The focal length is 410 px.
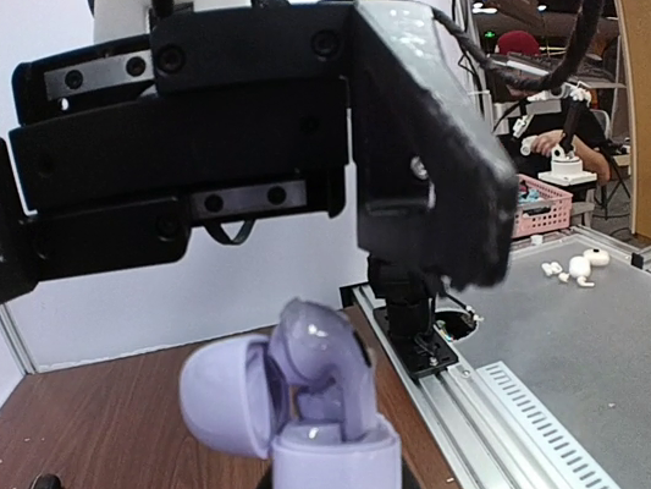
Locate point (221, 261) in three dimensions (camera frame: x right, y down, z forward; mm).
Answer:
(-187, 29, 723)

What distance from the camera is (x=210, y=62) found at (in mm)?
92

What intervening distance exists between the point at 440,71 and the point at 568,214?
3.130 feet

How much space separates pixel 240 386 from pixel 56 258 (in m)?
0.078

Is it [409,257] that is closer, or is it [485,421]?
[409,257]

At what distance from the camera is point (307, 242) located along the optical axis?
74.5 cm

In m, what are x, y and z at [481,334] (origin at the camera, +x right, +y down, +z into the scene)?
(0.224, 0.128, 0.550)

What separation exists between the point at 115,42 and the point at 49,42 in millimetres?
715

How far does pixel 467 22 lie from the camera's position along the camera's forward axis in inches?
25.53

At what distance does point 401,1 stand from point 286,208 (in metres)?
0.069

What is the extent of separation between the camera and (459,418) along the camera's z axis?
0.406m

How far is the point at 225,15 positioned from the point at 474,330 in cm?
56.1

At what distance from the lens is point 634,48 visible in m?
1.994

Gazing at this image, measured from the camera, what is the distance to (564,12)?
162.36 inches

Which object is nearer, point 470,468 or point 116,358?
point 470,468

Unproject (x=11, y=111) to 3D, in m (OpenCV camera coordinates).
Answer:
(-0.588, -0.253, 0.591)

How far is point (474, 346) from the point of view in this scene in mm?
525

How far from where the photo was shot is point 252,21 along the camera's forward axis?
0.090 meters

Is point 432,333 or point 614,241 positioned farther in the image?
point 614,241

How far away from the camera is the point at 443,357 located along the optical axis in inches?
19.90

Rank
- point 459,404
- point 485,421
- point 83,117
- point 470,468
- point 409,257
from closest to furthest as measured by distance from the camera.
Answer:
1. point 409,257
2. point 83,117
3. point 470,468
4. point 485,421
5. point 459,404

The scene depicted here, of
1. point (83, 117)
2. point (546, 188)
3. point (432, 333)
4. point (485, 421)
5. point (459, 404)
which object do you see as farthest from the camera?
point (546, 188)

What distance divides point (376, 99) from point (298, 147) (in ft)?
0.102
